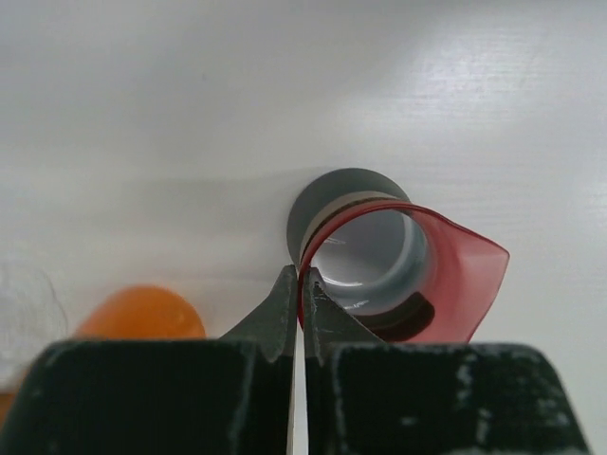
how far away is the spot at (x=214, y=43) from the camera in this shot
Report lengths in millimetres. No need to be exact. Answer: 256 mm.
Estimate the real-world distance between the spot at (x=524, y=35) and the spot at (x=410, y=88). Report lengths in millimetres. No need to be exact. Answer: 83 mm.
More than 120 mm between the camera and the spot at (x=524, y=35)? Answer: Yes.
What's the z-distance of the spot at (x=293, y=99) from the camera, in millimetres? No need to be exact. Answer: 259 mm.
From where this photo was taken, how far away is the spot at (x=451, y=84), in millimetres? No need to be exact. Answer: 254 mm.
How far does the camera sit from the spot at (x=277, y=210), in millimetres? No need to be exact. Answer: 270 mm.
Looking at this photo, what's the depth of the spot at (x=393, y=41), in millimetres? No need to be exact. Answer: 251 mm.
